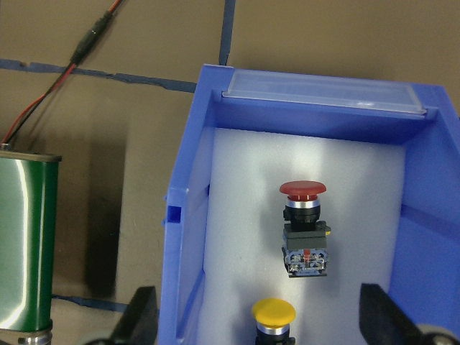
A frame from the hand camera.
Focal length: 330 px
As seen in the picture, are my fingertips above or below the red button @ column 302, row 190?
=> Below.
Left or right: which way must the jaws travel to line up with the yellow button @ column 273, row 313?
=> Right.
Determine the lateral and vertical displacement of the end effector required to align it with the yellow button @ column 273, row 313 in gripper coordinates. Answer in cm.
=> 2.4 centimeters right, 7.9 centimeters down.
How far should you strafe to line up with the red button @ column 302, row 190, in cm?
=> 4.5 centimeters right.
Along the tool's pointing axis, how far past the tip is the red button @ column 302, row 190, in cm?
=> About 11.7 centimeters.
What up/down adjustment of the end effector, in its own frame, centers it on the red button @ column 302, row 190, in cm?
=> 3.1 centimeters up.
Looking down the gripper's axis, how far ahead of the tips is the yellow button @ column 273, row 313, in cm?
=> About 12.4 centimeters.
